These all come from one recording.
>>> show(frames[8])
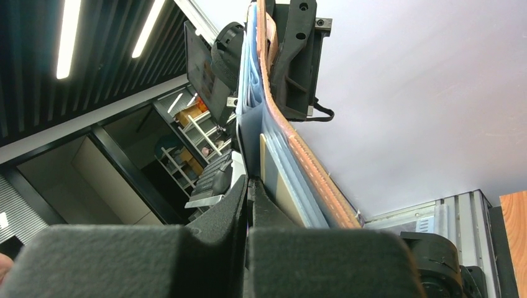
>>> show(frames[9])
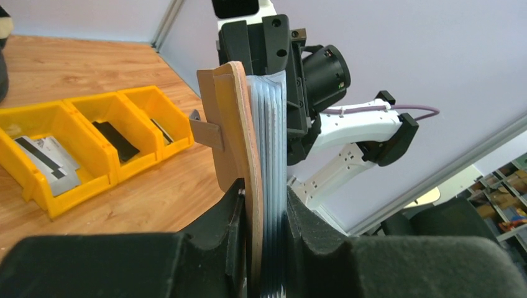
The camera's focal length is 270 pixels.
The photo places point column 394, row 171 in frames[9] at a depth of 0.84 meters.
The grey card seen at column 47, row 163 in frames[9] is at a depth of 0.47 meters.
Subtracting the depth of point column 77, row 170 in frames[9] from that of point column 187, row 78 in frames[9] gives 0.54 meters.
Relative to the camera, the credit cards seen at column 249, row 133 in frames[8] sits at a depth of 0.14 meters.
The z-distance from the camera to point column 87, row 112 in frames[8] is 3.72 meters.
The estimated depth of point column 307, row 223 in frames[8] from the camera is 0.10 meters.
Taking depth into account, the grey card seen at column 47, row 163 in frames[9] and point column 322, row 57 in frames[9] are 0.49 meters apart.
